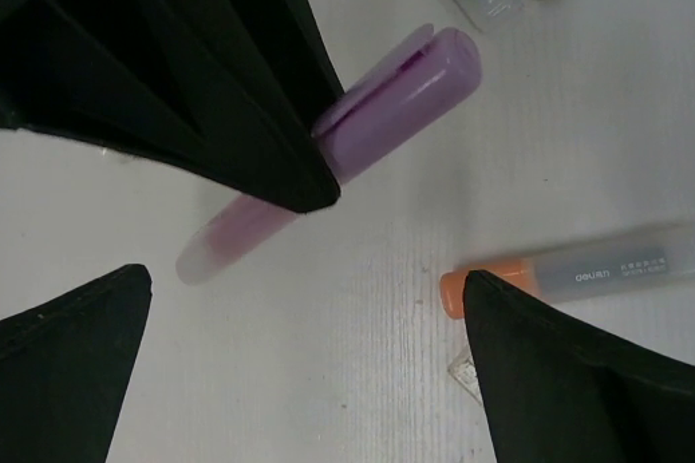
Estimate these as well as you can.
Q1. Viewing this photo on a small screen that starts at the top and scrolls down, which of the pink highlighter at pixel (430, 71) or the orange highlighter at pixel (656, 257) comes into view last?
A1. the orange highlighter

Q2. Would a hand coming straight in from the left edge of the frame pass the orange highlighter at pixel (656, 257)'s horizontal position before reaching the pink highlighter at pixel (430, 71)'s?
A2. no

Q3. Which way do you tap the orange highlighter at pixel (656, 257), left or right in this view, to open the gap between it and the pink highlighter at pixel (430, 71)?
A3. right

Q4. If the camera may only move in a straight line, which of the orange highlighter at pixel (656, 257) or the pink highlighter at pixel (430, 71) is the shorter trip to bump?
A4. the pink highlighter

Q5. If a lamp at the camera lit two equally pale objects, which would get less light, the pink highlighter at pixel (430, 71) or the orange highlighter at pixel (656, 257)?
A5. the orange highlighter

